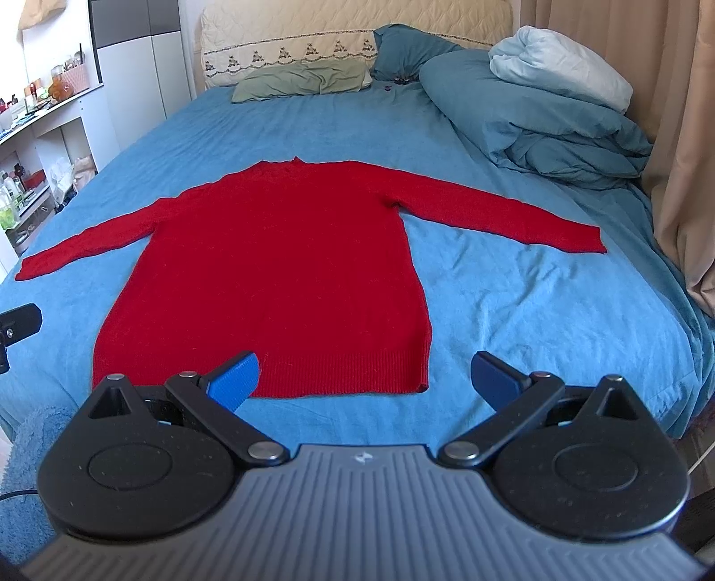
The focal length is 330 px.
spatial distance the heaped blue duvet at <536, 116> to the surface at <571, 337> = 56.5 cm
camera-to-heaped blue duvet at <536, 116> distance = 64.7 cm
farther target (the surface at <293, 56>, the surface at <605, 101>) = The surface at <293, 56>
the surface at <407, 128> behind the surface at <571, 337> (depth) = 55.6 cm
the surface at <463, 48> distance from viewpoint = 144.6 cm
